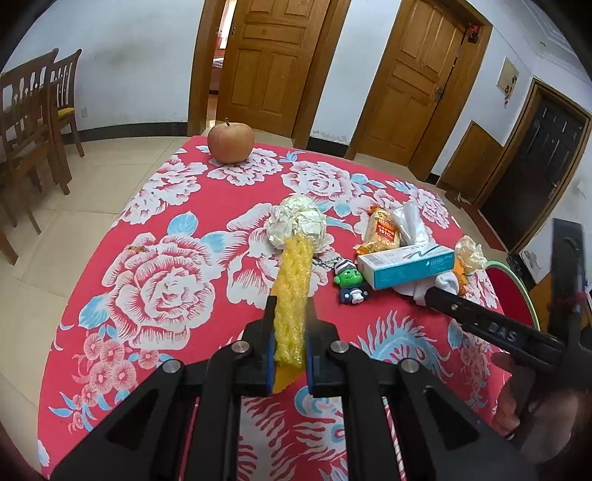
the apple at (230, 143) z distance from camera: 29 cm
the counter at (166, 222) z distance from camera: 21 cm
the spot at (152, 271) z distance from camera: 17 cm
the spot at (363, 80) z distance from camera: 133 cm
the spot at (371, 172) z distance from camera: 42 cm
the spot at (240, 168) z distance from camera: 32 cm
